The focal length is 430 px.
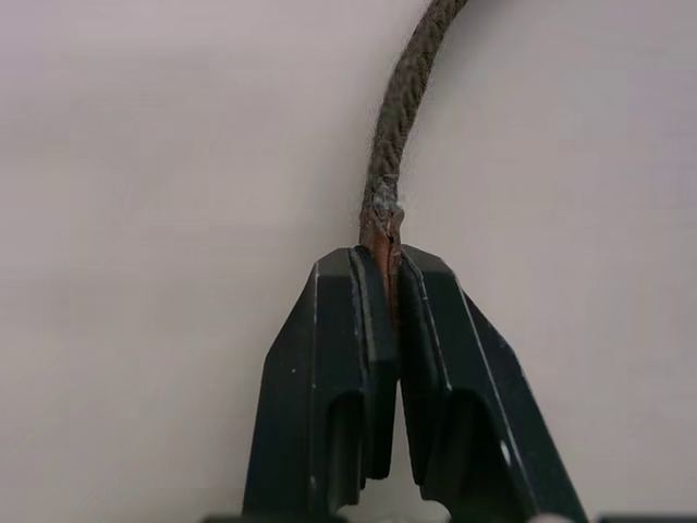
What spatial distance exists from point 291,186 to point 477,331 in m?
0.07

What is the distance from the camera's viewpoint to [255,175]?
0.11 metres

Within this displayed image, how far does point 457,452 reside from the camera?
0.06 metres

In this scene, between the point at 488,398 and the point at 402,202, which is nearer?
the point at 488,398

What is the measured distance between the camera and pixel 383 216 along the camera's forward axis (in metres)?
0.09

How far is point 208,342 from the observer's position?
99 millimetres

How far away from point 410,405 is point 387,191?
4.4 cm

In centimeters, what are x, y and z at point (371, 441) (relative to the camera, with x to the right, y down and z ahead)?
(0.4, 2.7, 6.4)

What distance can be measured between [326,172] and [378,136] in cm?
1.8

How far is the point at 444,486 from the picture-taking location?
66 mm

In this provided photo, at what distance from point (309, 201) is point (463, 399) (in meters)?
0.07

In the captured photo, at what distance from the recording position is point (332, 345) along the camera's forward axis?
0.06m

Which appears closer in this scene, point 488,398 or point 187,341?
point 488,398

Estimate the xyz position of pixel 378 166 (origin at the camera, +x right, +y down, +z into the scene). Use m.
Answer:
(0.007, -0.021, 0.095)

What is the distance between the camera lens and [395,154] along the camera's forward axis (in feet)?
0.32

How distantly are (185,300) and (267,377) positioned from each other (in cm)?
5.1

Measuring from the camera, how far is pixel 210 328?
10.1 cm

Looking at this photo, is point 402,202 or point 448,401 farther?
point 402,202

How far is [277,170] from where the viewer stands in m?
0.11

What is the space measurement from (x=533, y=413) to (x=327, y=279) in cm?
3.6

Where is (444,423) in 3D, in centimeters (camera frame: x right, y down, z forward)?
(1.4, 2.3, 6.1)
